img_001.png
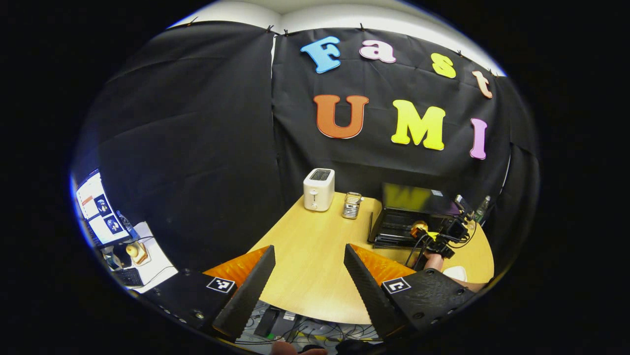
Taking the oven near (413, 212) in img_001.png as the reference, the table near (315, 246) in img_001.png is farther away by 104 mm.
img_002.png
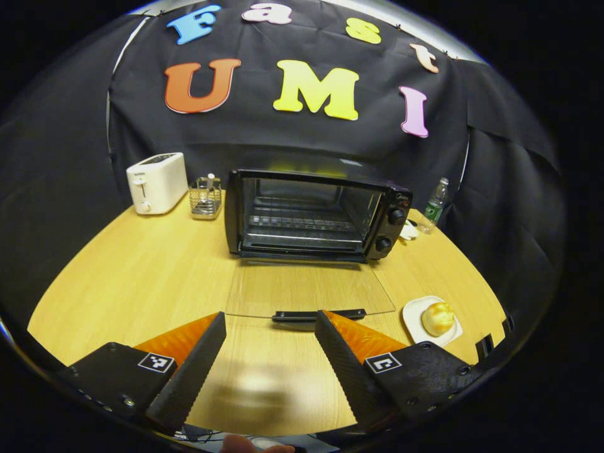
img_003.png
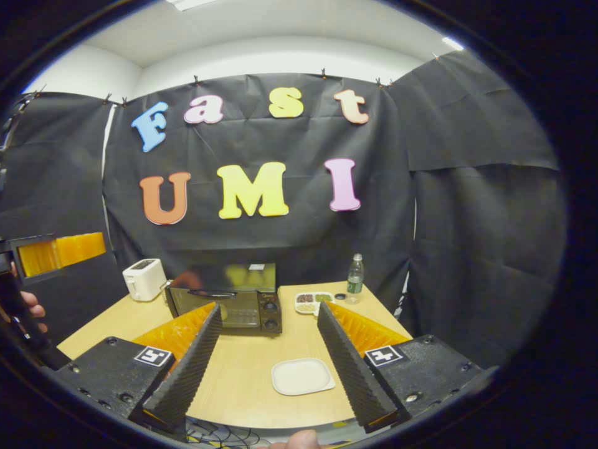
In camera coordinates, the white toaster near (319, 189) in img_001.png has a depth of 657 mm.
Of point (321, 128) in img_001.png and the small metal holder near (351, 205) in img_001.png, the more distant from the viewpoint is point (321, 128) in img_001.png.
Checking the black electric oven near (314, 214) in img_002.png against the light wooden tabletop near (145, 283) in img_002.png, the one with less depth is the light wooden tabletop.
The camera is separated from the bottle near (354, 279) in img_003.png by 693 mm.
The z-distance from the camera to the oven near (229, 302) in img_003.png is 503 mm.
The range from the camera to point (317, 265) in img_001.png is 432 mm.
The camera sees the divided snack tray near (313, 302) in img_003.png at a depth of 691 mm.
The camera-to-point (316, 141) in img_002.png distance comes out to 719 mm.
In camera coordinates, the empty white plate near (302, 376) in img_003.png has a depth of 356 mm.
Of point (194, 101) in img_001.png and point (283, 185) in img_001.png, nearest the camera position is point (194, 101) in img_001.png.
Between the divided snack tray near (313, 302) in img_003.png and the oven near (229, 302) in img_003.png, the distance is 324 mm.
